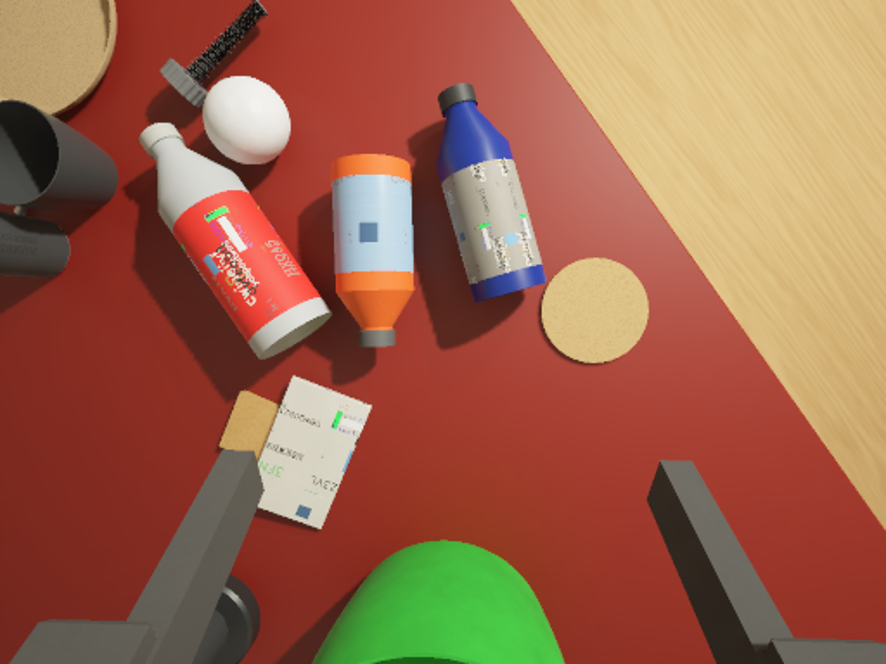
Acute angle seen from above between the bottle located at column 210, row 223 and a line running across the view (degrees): 55
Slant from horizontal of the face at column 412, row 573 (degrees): 84
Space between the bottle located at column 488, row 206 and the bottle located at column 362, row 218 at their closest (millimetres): 21
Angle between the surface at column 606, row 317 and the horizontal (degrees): 0
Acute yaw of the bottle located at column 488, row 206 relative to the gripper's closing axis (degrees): 73
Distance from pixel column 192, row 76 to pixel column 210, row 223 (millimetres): 143
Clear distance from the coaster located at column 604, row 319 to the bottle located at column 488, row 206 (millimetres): 13
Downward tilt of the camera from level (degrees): 85
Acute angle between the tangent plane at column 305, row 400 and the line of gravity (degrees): 81
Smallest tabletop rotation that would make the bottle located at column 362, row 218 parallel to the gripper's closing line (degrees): 87
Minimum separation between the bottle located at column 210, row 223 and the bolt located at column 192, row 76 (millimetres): 25
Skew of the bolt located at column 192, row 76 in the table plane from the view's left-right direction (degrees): 42
